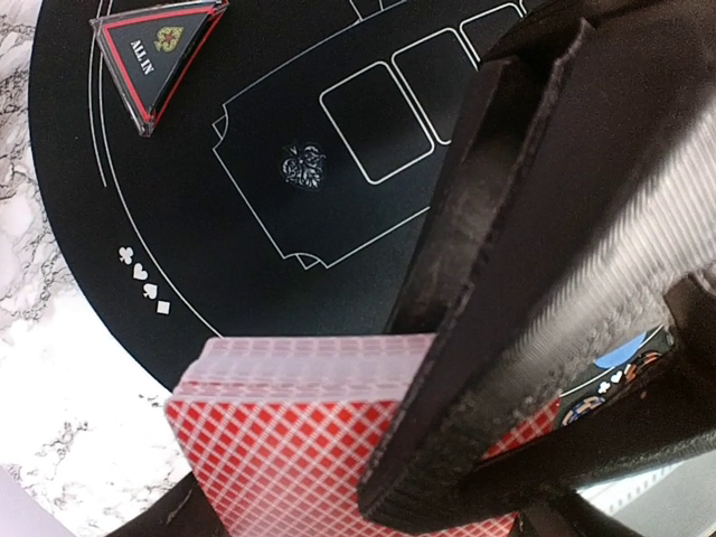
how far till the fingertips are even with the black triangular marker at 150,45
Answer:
9.5 cm
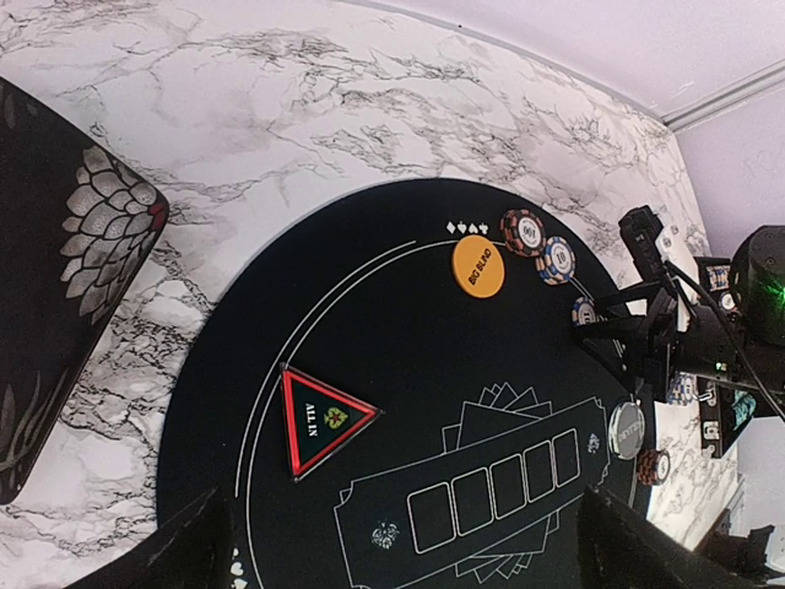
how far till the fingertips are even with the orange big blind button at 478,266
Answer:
23.1 cm
